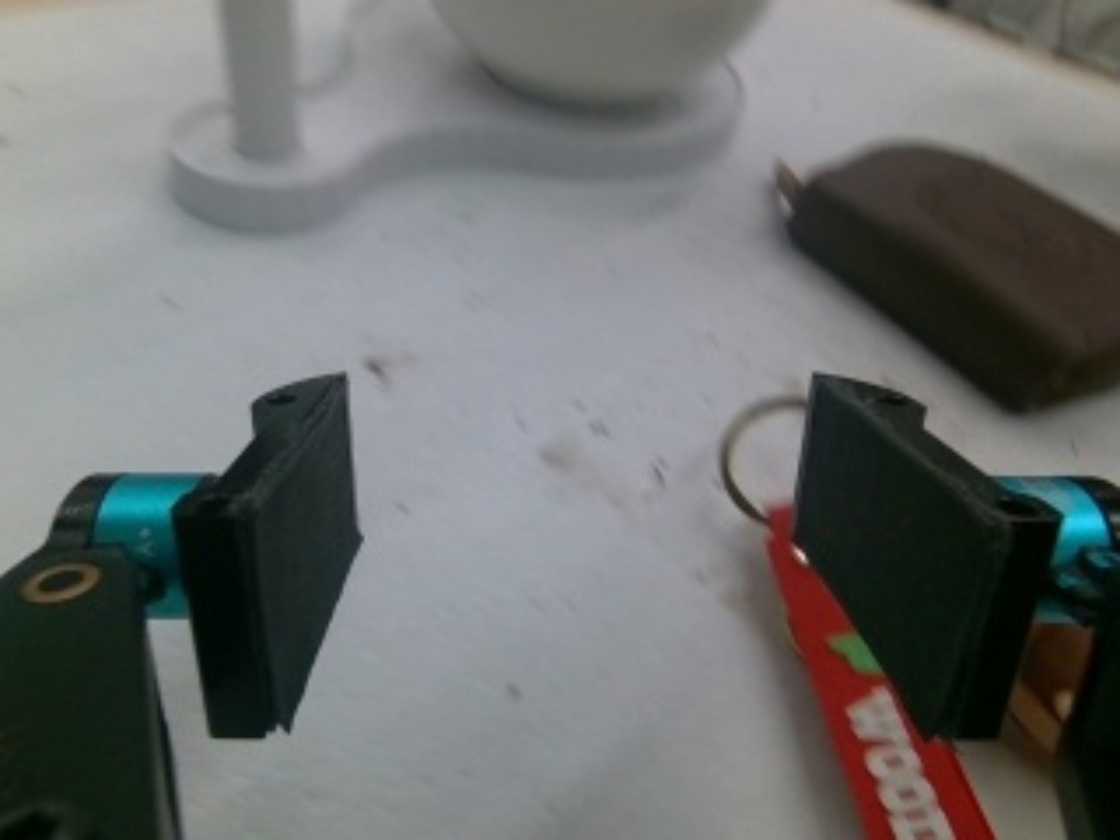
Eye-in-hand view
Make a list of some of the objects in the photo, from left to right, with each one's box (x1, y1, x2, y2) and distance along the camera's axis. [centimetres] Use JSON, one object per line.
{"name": "white stand", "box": [168, 0, 742, 231], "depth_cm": 27.1}
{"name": "red key tag", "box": [766, 508, 994, 840], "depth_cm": 12.8}

